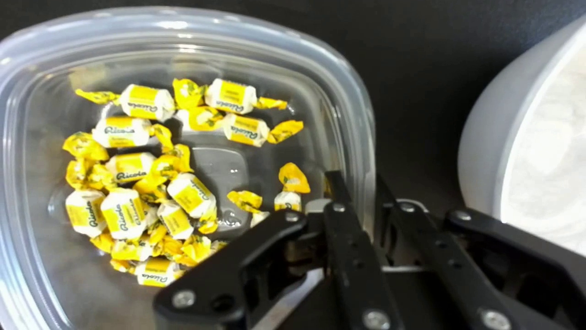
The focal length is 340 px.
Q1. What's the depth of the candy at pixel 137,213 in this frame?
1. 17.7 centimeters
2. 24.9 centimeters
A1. 1

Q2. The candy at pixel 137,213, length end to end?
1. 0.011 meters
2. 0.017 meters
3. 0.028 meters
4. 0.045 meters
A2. 3

